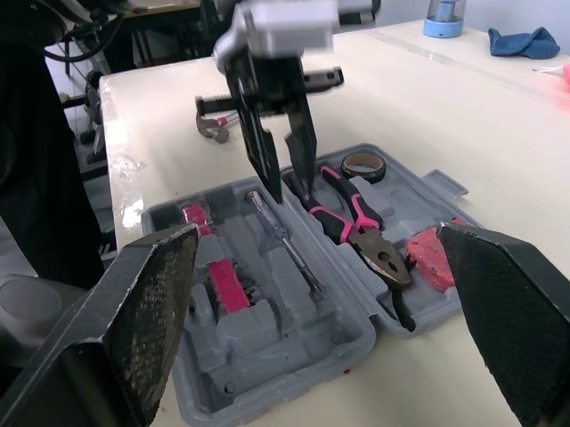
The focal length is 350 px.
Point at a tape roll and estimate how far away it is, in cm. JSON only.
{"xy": [360, 164], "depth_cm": 35.3}
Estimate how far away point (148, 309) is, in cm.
6.7
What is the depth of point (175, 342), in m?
0.08
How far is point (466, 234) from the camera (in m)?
0.09
